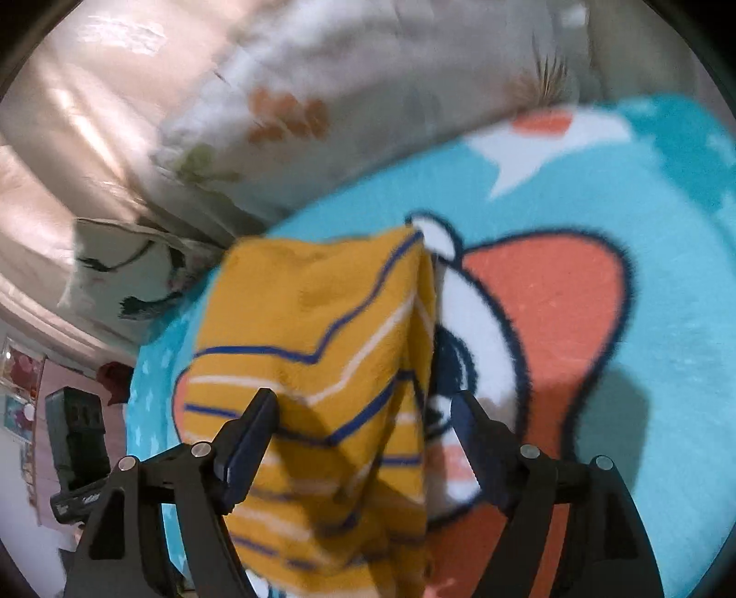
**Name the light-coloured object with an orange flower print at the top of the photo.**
A pillow or cushion

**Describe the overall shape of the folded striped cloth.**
Roughly rectangular

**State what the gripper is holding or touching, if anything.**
The gripper's jaws are open and don't appear to be holding anything.

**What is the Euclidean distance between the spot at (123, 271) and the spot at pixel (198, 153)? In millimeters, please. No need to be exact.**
234

